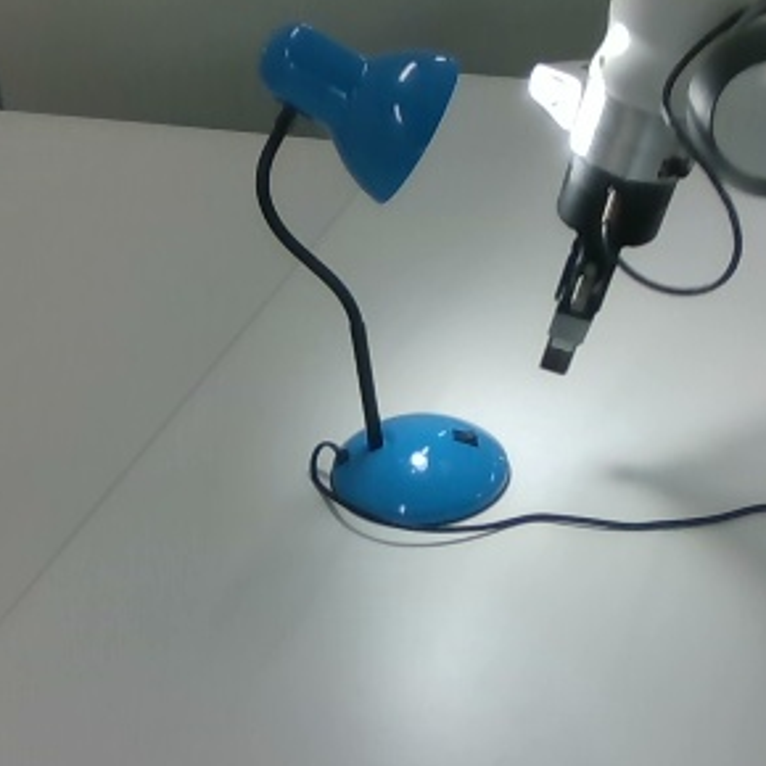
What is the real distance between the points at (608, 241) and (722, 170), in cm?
14.8
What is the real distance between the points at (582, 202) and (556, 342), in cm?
12.4
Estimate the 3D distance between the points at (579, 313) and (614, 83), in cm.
15.7
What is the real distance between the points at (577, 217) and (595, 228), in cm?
1.5
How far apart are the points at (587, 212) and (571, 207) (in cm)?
1.4
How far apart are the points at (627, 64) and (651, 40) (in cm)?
2.5
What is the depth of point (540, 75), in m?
1.11
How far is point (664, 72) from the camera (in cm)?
101.5
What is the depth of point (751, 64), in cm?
91.0
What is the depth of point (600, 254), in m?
1.10
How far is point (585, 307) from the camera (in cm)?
110.6
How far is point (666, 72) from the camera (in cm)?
101.4
